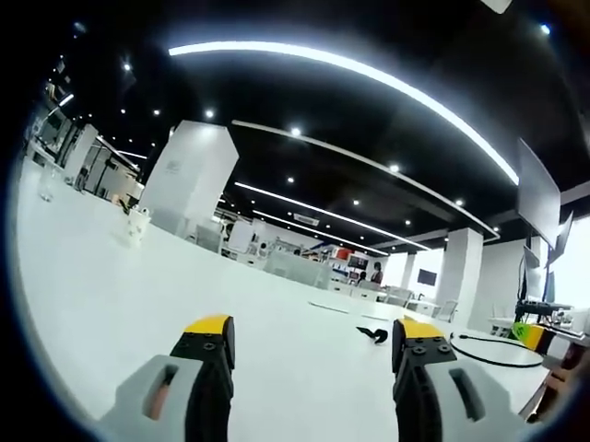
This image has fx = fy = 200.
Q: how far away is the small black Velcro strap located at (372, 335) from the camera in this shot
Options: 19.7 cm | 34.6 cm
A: 34.6 cm
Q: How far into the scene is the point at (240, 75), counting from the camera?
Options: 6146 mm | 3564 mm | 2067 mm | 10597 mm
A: 2067 mm
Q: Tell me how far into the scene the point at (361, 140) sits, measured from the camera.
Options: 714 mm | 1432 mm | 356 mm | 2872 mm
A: 2872 mm
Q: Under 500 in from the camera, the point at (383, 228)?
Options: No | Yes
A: Yes
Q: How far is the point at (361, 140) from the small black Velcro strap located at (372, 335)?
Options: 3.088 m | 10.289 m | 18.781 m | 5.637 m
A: 3.088 m
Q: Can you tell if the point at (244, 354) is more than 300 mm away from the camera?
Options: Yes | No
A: No
